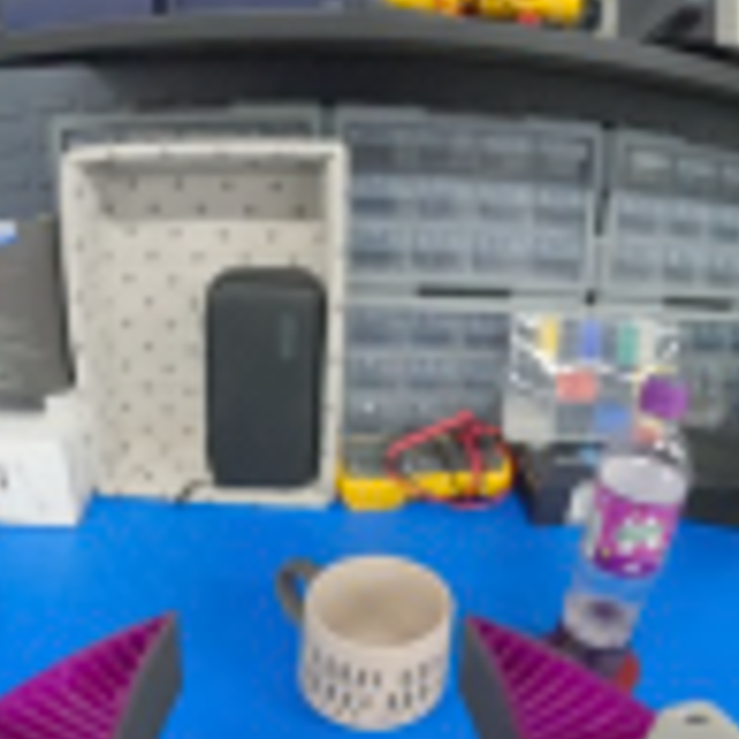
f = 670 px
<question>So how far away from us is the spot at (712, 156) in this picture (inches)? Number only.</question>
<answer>25.1</answer>
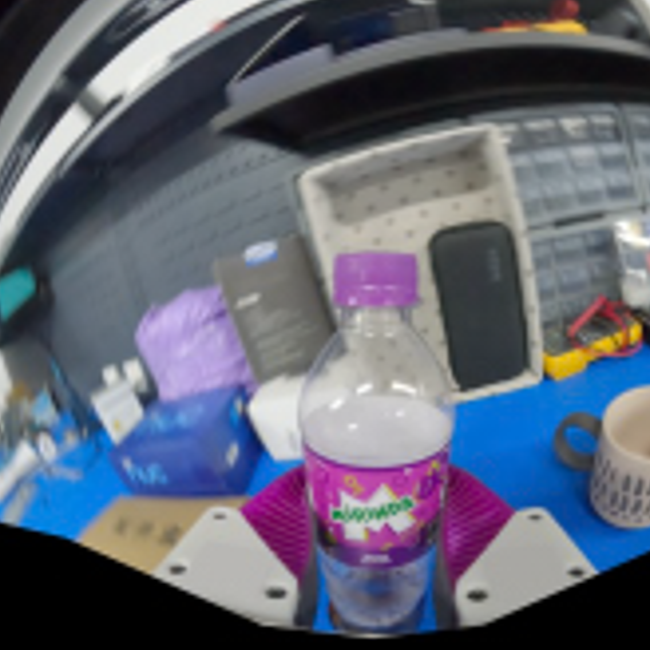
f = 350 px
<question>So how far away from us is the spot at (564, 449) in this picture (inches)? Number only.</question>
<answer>9.5</answer>
